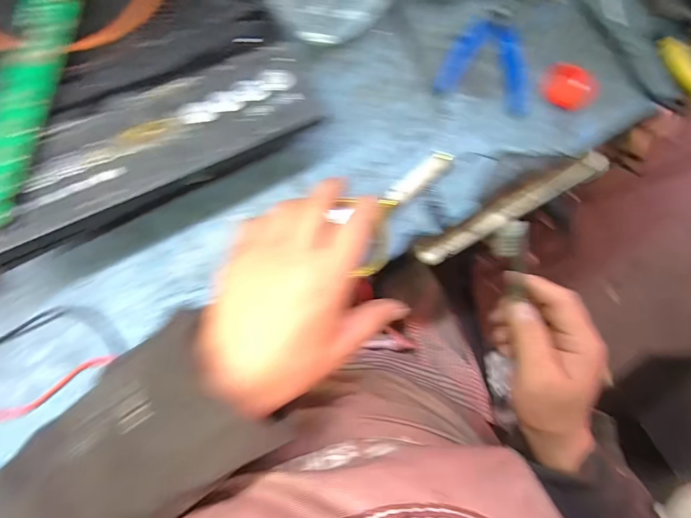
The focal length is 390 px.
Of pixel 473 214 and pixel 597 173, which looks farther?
pixel 597 173

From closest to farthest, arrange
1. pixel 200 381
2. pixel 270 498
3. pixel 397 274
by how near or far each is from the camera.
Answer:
pixel 200 381 < pixel 270 498 < pixel 397 274

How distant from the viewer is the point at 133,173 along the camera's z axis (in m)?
0.283

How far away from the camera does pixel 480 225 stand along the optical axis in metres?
0.376

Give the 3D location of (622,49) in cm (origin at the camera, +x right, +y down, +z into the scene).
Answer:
(27.4, -20.8, 38.5)

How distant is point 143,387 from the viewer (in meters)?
0.220

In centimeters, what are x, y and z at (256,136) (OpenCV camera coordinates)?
(-6.7, -9.3, 29.5)

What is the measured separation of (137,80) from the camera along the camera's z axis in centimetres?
29.1

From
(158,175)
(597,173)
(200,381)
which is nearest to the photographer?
(200,381)

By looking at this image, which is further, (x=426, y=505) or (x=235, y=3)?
(x=235, y=3)

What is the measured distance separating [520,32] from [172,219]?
0.375 metres

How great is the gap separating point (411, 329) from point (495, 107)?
30.5 centimetres

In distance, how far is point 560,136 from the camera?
0.363m

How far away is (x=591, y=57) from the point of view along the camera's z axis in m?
0.380

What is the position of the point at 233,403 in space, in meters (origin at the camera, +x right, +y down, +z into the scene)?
(-0.064, 0.083, 0.222)

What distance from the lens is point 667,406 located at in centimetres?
110.9

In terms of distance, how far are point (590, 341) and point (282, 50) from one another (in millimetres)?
334

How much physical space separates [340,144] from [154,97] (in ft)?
0.509

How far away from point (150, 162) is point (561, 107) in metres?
0.363

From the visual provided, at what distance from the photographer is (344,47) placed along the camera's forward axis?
370mm

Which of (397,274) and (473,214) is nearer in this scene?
(473,214)

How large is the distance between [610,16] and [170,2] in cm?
41.7

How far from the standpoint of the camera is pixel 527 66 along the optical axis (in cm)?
37.4
